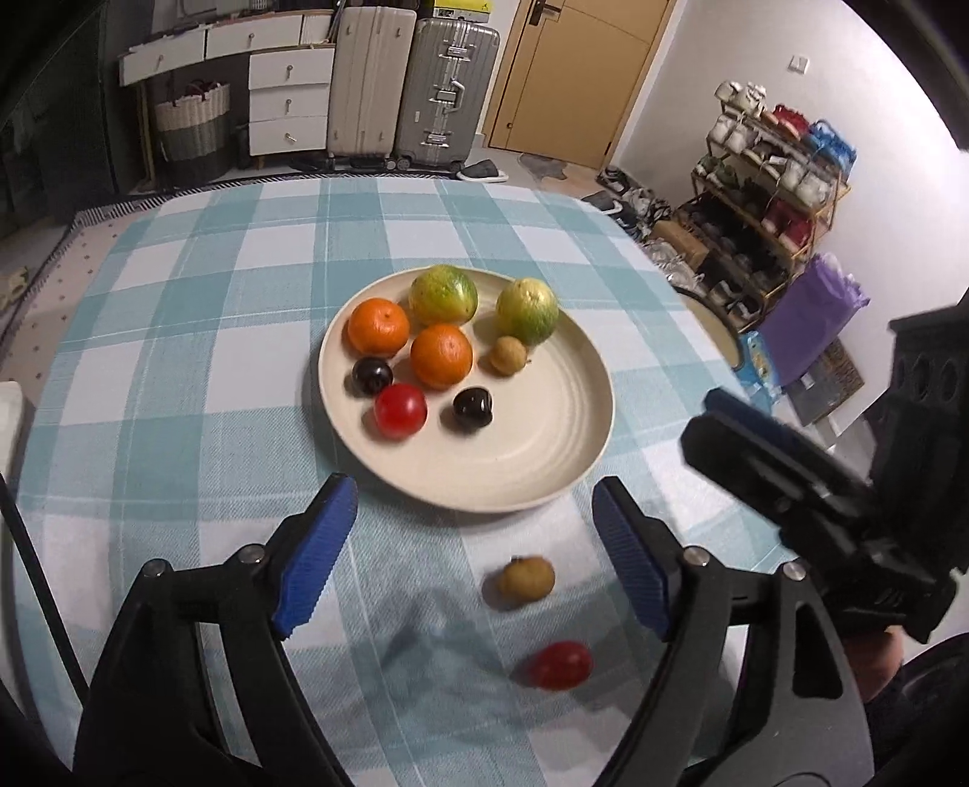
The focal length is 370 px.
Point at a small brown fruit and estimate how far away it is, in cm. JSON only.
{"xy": [508, 356], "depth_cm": 28.4}
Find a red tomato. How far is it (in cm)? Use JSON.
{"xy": [400, 410], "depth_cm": 22.6}
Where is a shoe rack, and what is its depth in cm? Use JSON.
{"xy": [769, 200], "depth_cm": 117.9}
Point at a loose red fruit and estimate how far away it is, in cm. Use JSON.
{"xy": [560, 665], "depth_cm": 15.5}
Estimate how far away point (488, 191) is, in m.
0.514
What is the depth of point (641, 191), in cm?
196.8
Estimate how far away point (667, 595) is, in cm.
6.1
